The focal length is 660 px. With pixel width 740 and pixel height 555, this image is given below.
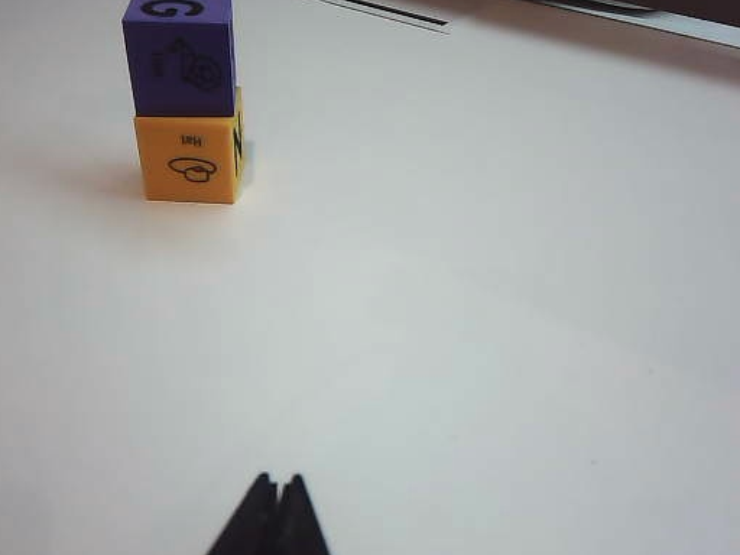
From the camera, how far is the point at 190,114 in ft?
1.120

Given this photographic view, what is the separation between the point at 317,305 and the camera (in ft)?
1.018

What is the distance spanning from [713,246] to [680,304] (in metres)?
0.064

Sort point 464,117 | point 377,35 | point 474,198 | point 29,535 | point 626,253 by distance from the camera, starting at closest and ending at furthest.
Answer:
1. point 29,535
2. point 626,253
3. point 474,198
4. point 464,117
5. point 377,35

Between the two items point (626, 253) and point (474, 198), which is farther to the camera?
point (474, 198)

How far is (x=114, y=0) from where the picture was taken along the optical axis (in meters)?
0.626

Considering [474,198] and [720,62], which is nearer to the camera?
[474,198]

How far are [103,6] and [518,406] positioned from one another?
0.558m

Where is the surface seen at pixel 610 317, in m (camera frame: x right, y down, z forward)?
(0.115, 0.019, 0.321)

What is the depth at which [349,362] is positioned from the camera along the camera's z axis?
28.4 centimetres

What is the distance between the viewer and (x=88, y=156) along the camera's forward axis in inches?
15.69

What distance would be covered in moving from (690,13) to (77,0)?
59.3 cm

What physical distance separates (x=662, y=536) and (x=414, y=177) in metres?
0.243

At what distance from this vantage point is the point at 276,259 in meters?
0.335

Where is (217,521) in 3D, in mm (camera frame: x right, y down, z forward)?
(-51, 81, 223)

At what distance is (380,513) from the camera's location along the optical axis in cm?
23.1

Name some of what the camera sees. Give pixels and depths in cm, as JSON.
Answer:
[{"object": "purple block", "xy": [181, 51], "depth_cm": 32.0}, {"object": "yellow block", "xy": [190, 158], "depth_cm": 35.3}]

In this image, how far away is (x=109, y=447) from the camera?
0.241 metres
